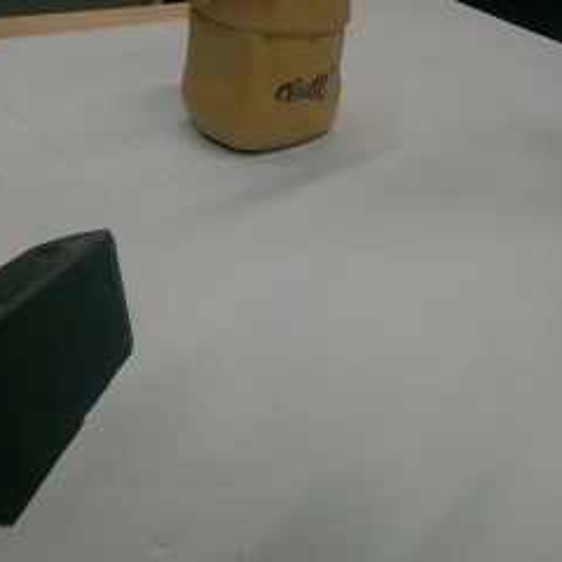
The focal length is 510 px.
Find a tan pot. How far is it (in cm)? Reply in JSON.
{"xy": [263, 45], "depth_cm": 23.0}
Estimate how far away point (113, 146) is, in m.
0.248
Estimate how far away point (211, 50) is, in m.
0.237
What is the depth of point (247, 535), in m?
0.126
